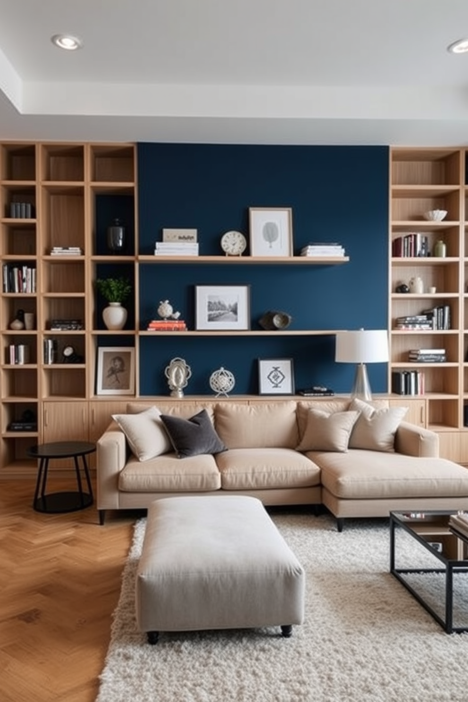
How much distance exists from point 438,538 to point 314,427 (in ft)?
5.14

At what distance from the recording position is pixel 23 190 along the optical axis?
200 inches

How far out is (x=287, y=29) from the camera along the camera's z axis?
3457 millimetres

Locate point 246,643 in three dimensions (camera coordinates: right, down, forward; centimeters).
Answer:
(5, 121, 224)

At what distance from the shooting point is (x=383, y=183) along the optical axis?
5.07 meters

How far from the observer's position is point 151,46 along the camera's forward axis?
3645mm

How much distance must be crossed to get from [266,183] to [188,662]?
404 cm

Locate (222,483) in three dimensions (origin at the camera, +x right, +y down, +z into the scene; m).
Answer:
(-0.08, 0.90, 3.68)

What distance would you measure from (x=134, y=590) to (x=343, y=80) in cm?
387

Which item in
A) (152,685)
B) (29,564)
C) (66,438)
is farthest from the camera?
(66,438)

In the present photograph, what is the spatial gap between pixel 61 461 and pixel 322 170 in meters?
3.58

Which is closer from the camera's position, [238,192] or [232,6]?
[232,6]

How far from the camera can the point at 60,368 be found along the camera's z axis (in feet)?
16.2

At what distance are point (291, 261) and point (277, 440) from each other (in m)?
1.63

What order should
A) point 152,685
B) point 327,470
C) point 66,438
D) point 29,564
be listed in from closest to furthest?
point 152,685 → point 29,564 → point 327,470 → point 66,438

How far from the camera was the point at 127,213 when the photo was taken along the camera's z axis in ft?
16.9

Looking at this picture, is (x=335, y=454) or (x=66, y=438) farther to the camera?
(x=66, y=438)

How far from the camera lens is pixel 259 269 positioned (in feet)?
16.7

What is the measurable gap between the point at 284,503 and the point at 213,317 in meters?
1.93

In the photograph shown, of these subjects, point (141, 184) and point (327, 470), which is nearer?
point (327, 470)

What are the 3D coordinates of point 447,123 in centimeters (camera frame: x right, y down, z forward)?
(175, -186, 443)

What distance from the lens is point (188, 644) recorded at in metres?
2.24

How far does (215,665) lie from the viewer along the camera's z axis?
209cm
